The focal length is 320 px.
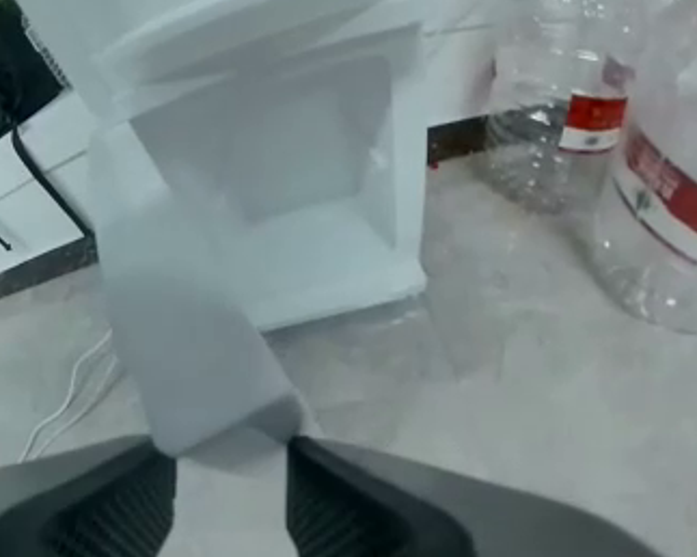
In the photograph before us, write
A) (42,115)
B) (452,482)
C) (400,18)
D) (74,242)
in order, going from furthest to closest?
(74,242), (42,115), (400,18), (452,482)

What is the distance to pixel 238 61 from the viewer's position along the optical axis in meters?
0.197

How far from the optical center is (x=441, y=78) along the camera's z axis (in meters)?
0.603

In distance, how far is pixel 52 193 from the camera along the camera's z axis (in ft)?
1.606

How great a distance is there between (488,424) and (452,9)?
0.668 m

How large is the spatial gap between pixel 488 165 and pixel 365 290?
0.464 m

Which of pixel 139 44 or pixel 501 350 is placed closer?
pixel 139 44

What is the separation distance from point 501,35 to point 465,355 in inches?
23.20

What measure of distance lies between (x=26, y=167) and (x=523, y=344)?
3.116 feet

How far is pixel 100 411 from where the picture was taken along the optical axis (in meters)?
0.445

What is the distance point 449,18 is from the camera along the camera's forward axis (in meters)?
0.523

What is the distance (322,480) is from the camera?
0.085 m

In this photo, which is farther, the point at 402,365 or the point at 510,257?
the point at 510,257

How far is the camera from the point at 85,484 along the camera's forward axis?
0.051 m

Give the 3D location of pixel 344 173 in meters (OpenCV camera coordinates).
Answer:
(-0.002, -0.167, 0.518)

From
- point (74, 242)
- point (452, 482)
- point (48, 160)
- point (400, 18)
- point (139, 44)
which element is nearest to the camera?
point (452, 482)

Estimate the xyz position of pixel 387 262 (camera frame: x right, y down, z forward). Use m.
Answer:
(0.059, -0.024, 0.511)

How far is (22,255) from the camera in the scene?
1.882 ft

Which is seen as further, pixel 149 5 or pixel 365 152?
pixel 365 152

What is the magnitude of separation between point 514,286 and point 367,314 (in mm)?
249

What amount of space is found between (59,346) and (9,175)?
41.5 centimetres

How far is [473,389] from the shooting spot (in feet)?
1.495

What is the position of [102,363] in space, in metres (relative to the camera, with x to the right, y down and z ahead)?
(-0.471, 0.177, 0.503)
